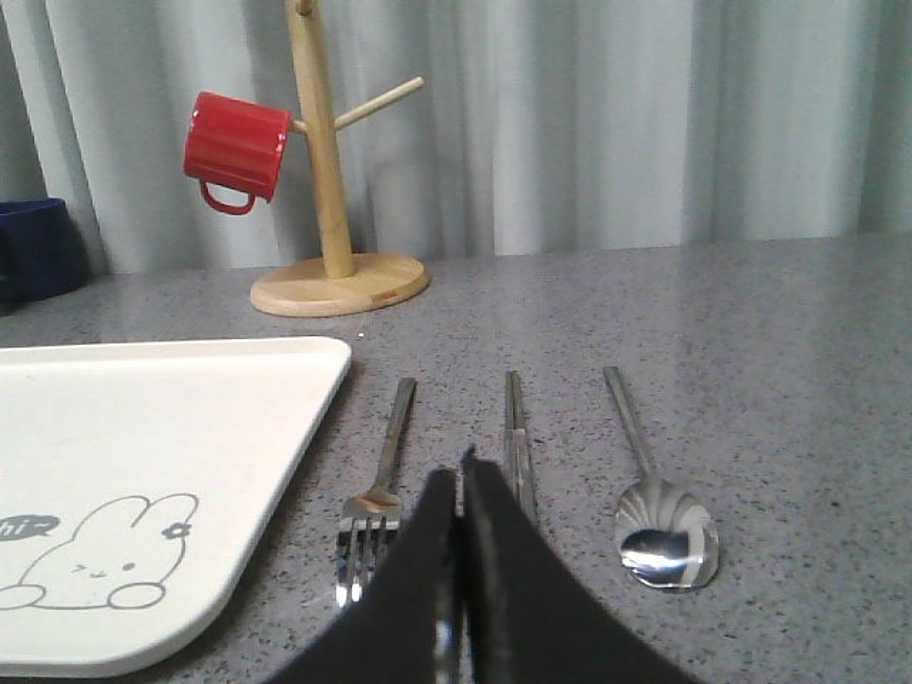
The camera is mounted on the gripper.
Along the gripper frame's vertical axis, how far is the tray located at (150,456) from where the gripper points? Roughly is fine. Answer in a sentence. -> The gripper's vertical error to the tray located at (150,456), expressed in its own frame, is 4 inches down.
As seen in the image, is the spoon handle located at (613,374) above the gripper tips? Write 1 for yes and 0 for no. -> 1.
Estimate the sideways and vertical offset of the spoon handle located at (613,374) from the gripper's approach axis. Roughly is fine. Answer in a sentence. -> Move 3 inches to the right and 4 inches down.
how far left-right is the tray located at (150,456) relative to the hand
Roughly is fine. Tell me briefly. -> Approximately 6 inches to the left.
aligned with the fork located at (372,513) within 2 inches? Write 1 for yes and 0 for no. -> 0
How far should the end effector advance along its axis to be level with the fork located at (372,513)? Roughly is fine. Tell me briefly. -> Something like 5 inches.
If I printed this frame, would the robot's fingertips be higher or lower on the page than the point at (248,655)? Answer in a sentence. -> The robot's fingertips are higher in the frame.
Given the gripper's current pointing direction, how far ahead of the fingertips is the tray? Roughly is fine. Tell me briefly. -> Approximately 8 inches.
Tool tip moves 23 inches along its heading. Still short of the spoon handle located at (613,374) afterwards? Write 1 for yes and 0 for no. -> 0
